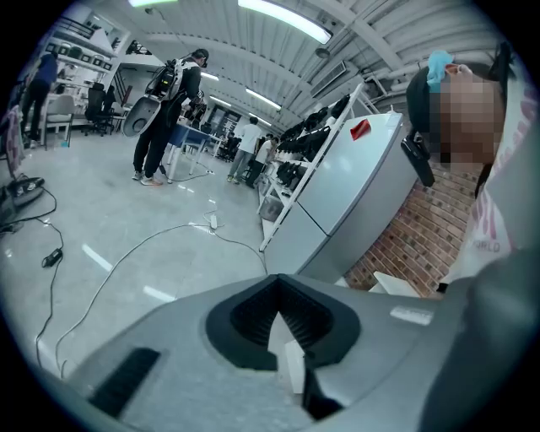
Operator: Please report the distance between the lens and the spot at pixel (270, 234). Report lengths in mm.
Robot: Roughly 1263mm.
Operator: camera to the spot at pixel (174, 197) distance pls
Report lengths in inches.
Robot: Roughly 50.1in.
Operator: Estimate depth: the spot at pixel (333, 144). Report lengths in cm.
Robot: Roughly 91.7cm.
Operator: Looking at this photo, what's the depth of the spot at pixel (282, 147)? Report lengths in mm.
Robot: Roughly 2205mm.
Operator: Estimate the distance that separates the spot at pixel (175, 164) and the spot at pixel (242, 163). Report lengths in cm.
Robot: Roughly 167.2cm.
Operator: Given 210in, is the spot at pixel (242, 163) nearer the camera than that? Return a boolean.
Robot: True
